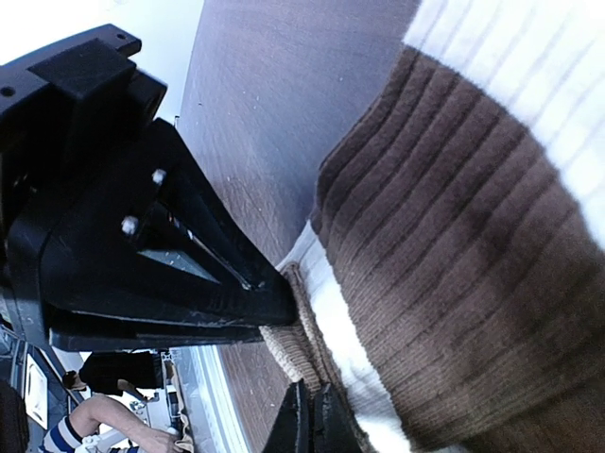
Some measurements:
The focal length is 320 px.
lens-to-surface at <433, 377> distance (centimetres) = 6.2
the surface at <251, 42> depth from viewpoint (centimetres) = 17.7
the surface at <139, 151> camera range (centimetres) = 8.5
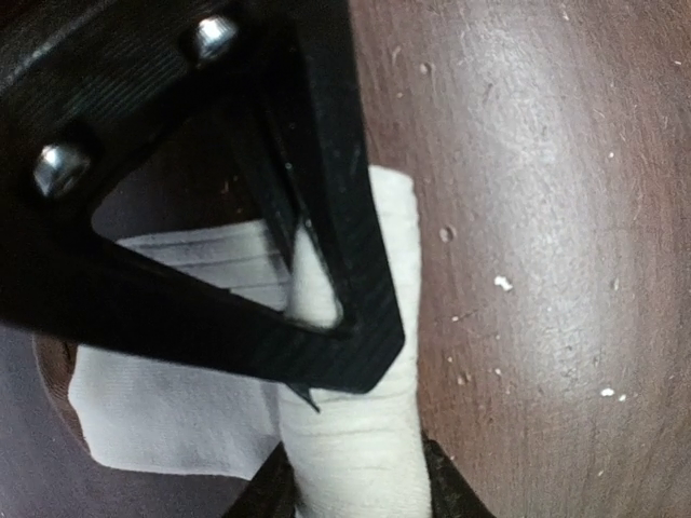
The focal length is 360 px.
lens-to-surface at <167, 149> distance (centimetres) = 9.1
the surface at <244, 223> depth from viewpoint (centimetres) = 9.1
the surface at <232, 250> camera range (centimetres) = 9.2
